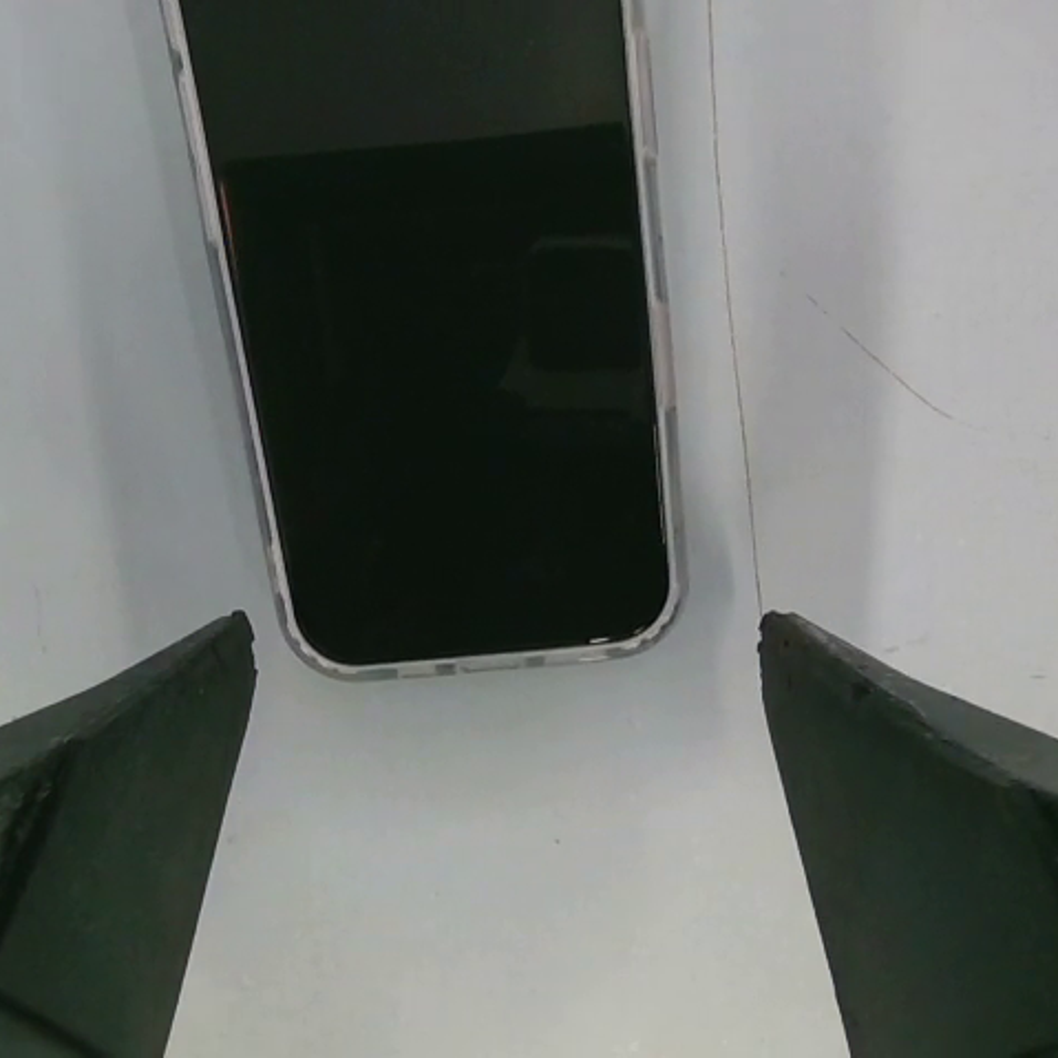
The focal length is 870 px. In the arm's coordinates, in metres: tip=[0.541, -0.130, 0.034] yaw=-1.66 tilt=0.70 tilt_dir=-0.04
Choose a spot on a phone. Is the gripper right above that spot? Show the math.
Phone: pixel (429, 168)
Going straight down, the gripper lands at: (505, 625)
Offset right in the picture ≈ -0.011 m
Offset up in the picture ≈ 0.077 m
Picture right, in the arm's axes = (cos(yaw), sin(yaw)) = (cos(-1.66), sin(-1.66)) = (-0.089, -0.996)
Picture up, in the arm's axes = (-sin(yaw), cos(yaw)) = (0.996, -0.089)
Move = offset right × picture right + offset up × picture up = -0.011 × (-0.089, -0.996) + 0.077 × (0.996, -0.089) = (0.078, 0.004) m
New position = tip + move = (0.541, -0.130) + (0.078, 0.004) = (0.619, -0.126) m
Distance to move = √(0.078² + 0.004²) = 0.078 m
Lined up (within 0.02 m)? 0.078 ≥ 0.02, so no
